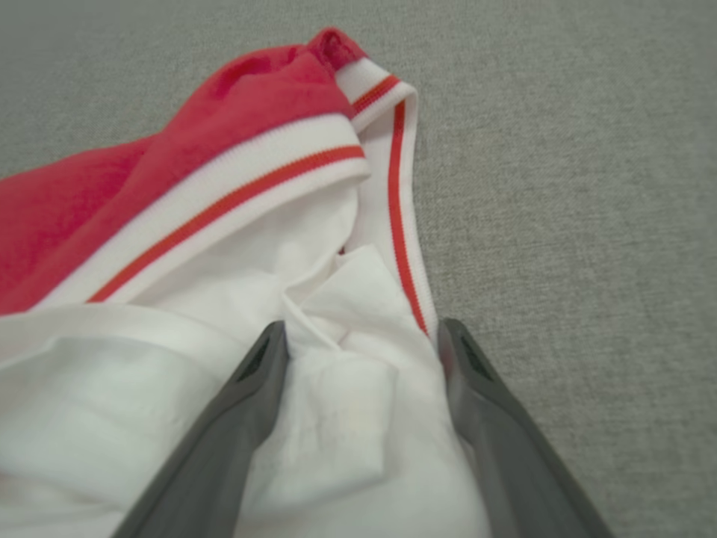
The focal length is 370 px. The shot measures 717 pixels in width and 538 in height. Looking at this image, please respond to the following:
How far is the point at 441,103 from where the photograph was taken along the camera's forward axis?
0.430 feet

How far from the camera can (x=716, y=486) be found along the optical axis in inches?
2.91

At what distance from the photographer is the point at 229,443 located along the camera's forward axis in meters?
0.068

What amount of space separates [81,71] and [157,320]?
16.2 cm

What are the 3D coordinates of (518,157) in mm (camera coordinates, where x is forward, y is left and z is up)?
(116, -51, 35)

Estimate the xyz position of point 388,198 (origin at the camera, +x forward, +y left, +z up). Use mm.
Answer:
(112, -9, 21)

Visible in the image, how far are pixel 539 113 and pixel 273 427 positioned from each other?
0.126 m

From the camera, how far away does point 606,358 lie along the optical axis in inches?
3.42

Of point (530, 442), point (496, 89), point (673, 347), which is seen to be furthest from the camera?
point (496, 89)

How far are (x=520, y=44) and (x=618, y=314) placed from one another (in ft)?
0.371

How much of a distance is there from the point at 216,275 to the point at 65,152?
102 mm

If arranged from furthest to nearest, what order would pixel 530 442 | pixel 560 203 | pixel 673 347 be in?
pixel 560 203
pixel 673 347
pixel 530 442

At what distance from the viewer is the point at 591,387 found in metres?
0.084

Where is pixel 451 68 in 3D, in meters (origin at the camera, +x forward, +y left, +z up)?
(0.140, -0.036, 0.077)

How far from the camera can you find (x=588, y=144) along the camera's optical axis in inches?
4.55

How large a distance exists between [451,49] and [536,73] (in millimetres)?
35

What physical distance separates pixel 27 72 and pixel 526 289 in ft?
0.858

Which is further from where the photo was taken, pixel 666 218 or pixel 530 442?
pixel 666 218

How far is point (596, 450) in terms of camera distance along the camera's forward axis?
7.9 cm

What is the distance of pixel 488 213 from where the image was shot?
4.24 inches

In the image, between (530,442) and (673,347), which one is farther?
(673,347)

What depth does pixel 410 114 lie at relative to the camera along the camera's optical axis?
125 mm
